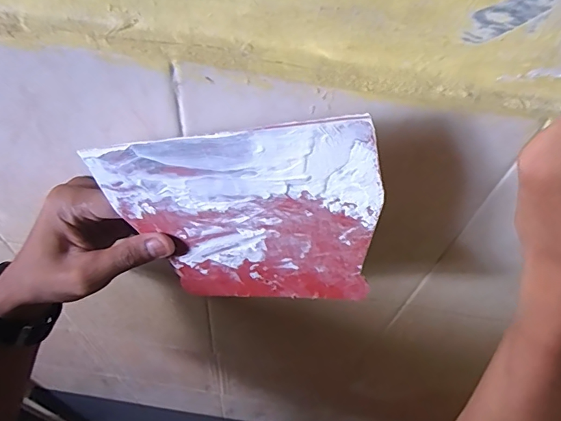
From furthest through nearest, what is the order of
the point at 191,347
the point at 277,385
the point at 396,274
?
the point at 277,385 > the point at 191,347 > the point at 396,274

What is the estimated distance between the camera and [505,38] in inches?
8.30

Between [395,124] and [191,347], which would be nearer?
[395,124]

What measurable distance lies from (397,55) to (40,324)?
0.33 m

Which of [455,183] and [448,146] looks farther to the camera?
[455,183]

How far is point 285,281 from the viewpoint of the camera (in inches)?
12.07

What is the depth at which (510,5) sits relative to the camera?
0.650 feet

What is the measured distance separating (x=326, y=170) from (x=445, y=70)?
0.08 meters

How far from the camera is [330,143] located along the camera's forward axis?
0.23 meters

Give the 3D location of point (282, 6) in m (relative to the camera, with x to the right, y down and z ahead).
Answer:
(0.001, -0.097, 0.213)

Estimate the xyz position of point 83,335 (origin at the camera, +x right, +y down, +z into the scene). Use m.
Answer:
(-0.300, 0.192, 0.683)

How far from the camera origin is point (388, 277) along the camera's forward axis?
404mm

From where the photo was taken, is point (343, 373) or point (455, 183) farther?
point (343, 373)

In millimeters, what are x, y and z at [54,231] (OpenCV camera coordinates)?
(-154, 14, 304)

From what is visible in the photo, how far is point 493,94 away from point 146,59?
7.22 inches

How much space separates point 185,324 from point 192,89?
1.282 ft

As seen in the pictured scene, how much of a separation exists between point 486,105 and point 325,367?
50.0cm

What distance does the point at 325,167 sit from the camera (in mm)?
235

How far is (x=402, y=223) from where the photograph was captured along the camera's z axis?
331 mm

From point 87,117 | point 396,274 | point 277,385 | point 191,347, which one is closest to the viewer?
point 87,117

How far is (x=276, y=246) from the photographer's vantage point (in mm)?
284

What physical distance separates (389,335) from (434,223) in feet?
0.75

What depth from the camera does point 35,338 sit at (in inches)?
14.24
